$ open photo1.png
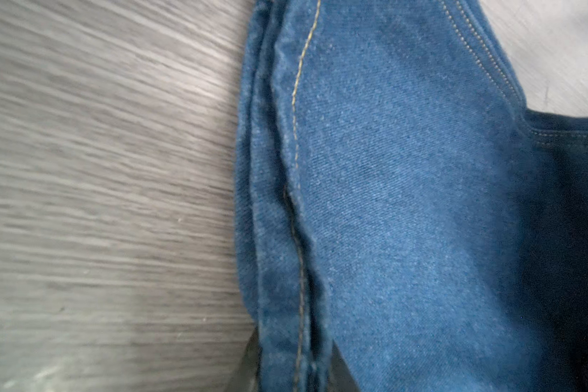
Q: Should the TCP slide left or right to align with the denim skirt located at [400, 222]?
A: right
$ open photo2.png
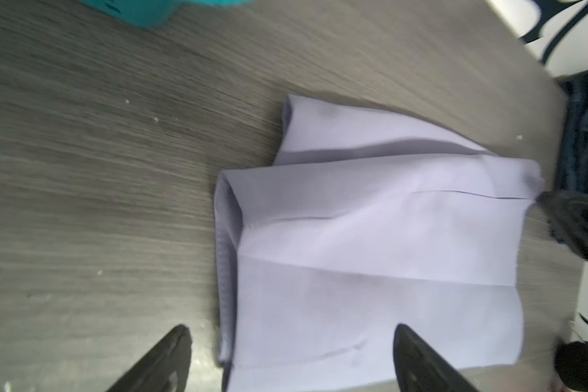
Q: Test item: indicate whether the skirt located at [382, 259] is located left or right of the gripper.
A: right
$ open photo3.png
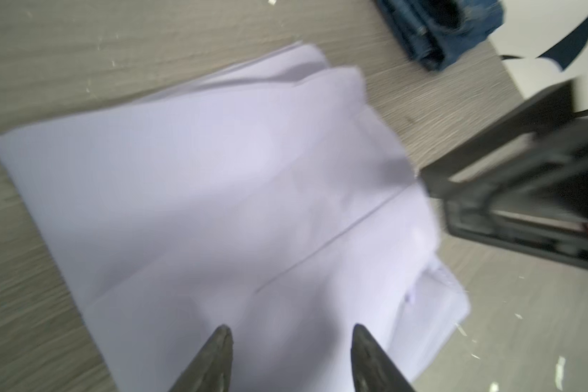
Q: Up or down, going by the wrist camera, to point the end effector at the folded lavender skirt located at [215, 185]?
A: up
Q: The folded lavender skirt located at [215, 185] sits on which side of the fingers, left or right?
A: left
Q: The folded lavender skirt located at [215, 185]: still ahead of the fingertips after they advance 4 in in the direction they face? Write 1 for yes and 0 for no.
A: 0
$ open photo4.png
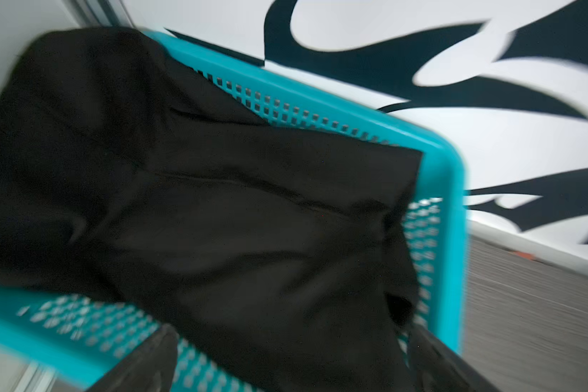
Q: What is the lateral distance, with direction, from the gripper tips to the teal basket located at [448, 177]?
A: 6.1 in right
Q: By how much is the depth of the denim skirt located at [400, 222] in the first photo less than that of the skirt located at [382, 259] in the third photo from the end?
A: 3.0 in
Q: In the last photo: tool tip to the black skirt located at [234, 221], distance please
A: approximately 7.1 in
